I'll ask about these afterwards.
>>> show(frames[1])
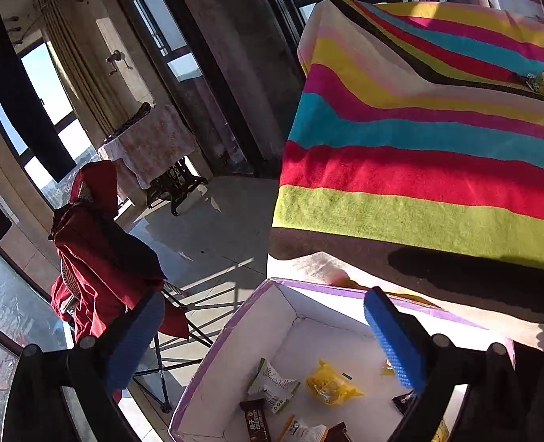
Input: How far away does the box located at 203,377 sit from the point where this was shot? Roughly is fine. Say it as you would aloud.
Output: Twenty-four centimetres
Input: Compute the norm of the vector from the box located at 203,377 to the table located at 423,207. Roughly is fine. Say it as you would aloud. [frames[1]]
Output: Twenty-eight centimetres
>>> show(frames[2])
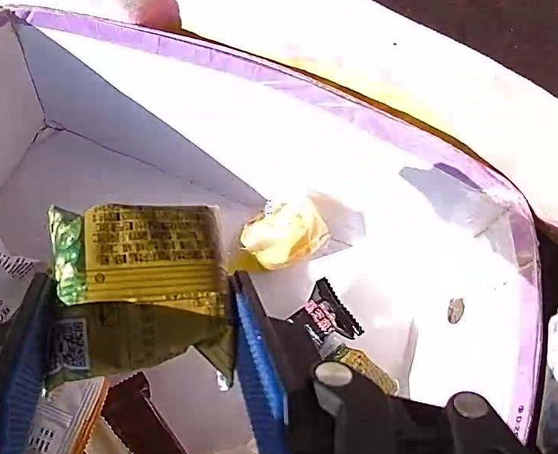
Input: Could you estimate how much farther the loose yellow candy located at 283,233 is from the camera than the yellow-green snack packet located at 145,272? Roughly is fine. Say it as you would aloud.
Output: Sixteen centimetres
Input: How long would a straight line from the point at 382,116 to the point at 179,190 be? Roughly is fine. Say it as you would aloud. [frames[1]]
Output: One hundred seventy-nine centimetres
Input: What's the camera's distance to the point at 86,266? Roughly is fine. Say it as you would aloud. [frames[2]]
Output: Ten centimetres
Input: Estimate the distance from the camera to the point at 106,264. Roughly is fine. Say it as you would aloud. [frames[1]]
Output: Forty-two centimetres
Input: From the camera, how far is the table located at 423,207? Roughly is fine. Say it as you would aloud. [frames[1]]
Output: Fourteen centimetres
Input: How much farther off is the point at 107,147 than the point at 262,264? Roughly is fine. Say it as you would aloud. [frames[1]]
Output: Thirty-five centimetres
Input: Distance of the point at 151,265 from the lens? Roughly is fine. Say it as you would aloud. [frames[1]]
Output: Sixty-one centimetres
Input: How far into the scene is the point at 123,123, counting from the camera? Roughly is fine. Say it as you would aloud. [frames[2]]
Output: Twenty-eight centimetres
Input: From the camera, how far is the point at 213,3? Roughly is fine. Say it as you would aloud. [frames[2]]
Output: Twenty centimetres
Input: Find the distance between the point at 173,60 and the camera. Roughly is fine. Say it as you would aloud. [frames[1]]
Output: One hundred thirty-seven centimetres
